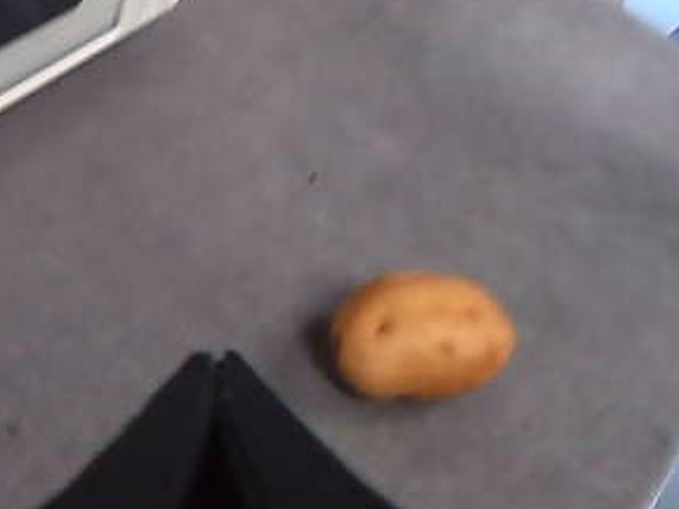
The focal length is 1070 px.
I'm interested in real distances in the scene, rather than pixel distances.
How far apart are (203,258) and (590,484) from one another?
0.229 metres

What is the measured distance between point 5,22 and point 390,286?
0.764ft

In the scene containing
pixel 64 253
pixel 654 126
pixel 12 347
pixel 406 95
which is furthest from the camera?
pixel 654 126

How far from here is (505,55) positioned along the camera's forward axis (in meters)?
0.791

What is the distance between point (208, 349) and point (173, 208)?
0.093 metres

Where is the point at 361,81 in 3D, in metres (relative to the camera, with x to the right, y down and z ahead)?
(0.015, -0.116, 0.717)

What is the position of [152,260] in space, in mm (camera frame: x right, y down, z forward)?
(-99, 4, 564)

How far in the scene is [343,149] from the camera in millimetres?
669

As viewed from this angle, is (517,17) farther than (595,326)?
Yes

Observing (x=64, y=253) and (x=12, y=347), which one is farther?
(x=64, y=253)

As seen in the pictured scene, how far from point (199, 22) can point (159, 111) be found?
95mm

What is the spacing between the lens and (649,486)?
58.8 cm

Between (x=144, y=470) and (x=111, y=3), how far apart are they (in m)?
0.530

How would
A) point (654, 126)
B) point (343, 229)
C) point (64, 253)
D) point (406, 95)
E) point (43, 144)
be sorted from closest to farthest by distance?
point (64, 253)
point (43, 144)
point (343, 229)
point (406, 95)
point (654, 126)

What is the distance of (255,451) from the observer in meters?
0.103

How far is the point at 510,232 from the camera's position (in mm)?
674

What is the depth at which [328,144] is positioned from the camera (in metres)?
0.668

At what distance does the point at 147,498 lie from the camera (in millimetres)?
94

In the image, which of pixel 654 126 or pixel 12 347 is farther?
pixel 654 126

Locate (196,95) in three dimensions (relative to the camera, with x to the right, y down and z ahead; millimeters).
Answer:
(-88, -99, 653)

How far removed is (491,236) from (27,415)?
1.010 feet

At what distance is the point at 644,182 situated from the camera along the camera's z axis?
0.750 metres

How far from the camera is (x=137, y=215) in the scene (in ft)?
1.898
